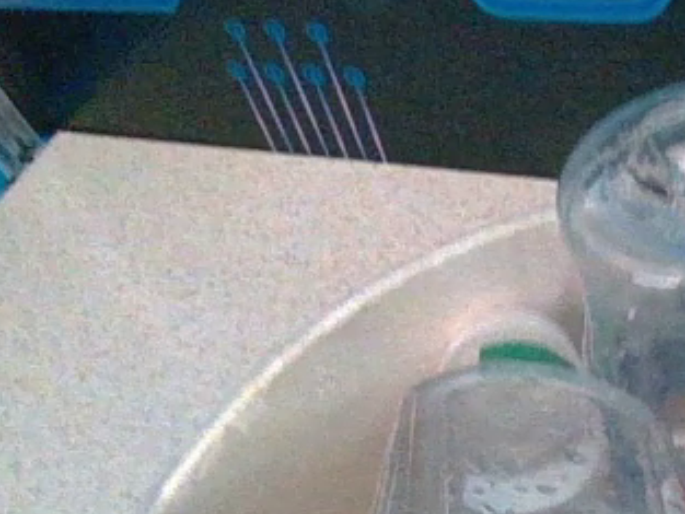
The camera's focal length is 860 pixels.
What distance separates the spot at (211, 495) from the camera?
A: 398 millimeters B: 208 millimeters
B
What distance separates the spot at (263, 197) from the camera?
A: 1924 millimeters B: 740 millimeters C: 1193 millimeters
B
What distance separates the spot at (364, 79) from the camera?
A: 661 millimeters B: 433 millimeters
A
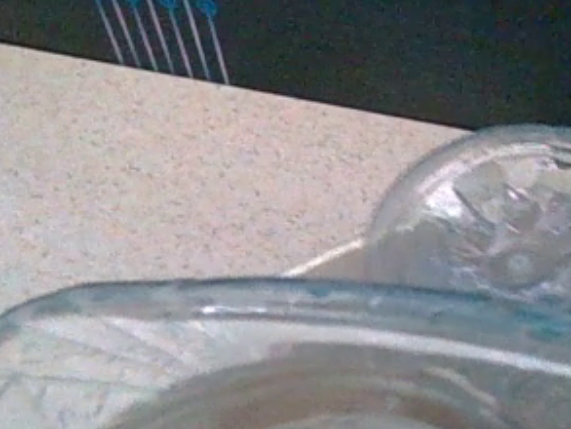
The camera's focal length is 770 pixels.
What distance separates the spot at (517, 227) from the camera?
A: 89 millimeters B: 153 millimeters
B
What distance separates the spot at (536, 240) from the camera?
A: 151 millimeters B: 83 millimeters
A
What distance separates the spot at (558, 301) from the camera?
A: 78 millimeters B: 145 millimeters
B
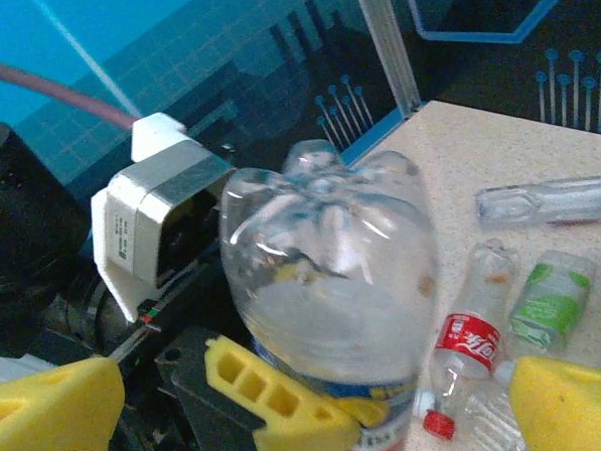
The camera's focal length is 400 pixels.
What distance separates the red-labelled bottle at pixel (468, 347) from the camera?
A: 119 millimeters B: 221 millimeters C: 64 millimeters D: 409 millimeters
D
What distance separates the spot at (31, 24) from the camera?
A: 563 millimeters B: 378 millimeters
A
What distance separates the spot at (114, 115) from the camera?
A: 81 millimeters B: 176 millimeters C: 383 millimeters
B
